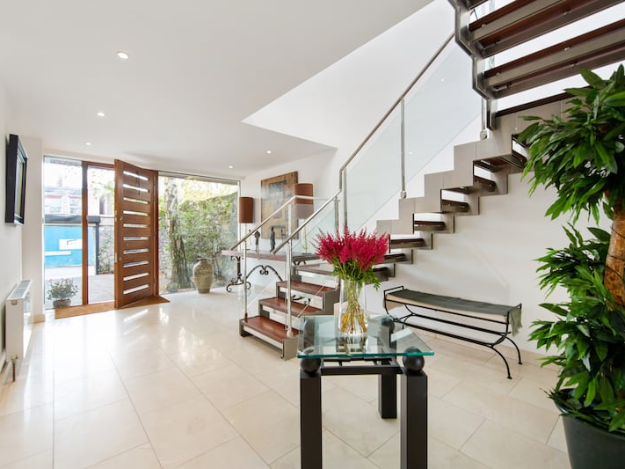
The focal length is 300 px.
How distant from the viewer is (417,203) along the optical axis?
116 inches

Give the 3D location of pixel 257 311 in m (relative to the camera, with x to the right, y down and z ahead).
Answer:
(-0.73, 1.03, 3.98)

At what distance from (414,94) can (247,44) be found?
1.79m

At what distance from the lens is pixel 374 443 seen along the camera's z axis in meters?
1.82

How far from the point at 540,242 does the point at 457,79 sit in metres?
1.76

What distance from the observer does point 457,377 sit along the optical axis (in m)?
2.63

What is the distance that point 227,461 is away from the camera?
5.60ft

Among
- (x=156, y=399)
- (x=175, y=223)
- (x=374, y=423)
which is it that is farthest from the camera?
(x=175, y=223)

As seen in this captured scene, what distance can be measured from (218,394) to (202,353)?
955mm

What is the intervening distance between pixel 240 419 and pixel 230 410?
0.48 feet

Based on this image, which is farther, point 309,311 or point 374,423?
point 309,311

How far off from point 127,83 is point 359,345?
3.19 m

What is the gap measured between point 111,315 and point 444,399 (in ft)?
16.2

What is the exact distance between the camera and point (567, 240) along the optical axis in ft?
8.66

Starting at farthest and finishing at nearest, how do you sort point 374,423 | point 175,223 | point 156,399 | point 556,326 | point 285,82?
point 175,223
point 285,82
point 156,399
point 374,423
point 556,326

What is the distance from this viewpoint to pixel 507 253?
2992mm

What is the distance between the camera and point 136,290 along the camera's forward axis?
18.5ft

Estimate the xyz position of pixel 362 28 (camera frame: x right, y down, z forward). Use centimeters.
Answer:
(38, -153, 220)

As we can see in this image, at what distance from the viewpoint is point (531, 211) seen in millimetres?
2840

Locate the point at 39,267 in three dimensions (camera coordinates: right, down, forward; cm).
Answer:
(-403, 48, 449)

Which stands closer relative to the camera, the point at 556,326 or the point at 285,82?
the point at 556,326

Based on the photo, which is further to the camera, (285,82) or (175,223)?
(175,223)

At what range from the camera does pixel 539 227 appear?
2.79 metres
